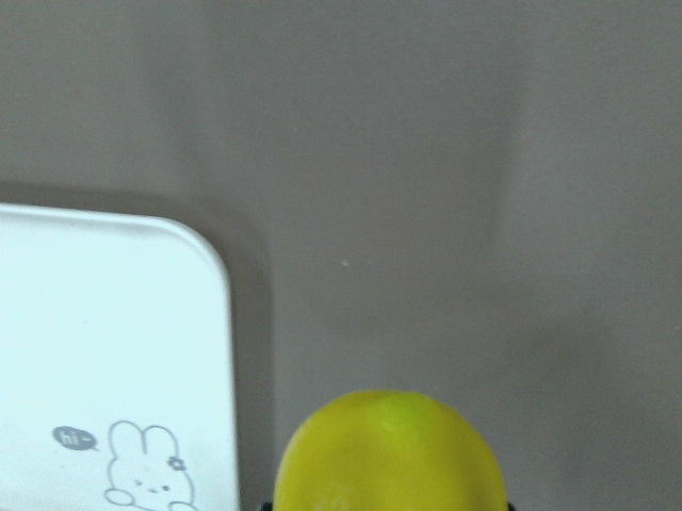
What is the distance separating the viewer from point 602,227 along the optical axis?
0.197 metres

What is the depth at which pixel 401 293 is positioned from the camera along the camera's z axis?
221 millimetres

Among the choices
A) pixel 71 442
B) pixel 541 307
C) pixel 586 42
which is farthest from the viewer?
pixel 71 442

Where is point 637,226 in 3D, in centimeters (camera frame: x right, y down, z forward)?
(11.6, -1.1, 19.4)

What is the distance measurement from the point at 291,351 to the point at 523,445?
0.119 meters

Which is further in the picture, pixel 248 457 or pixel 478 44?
pixel 248 457

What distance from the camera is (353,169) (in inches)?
8.18

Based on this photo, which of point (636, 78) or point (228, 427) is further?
point (228, 427)

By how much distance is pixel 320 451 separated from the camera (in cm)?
12.7

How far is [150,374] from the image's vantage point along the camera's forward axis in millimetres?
260

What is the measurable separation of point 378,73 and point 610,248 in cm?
11.6

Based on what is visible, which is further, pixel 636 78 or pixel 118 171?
pixel 118 171

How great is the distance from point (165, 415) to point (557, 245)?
0.215m

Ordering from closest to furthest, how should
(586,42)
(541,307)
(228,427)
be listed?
(586,42)
(541,307)
(228,427)

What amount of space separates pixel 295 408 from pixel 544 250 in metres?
0.142

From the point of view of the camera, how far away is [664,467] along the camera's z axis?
0.735ft

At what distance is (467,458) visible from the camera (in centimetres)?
12.6

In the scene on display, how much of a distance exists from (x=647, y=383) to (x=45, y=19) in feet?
1.002

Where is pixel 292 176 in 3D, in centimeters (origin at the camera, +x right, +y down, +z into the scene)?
(-2.2, -3.4, 21.4)

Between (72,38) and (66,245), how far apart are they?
97mm

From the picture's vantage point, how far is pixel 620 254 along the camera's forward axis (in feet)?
0.651

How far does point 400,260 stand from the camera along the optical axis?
21.7 centimetres

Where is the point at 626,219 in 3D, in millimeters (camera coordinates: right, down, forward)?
(112, -13, 194)
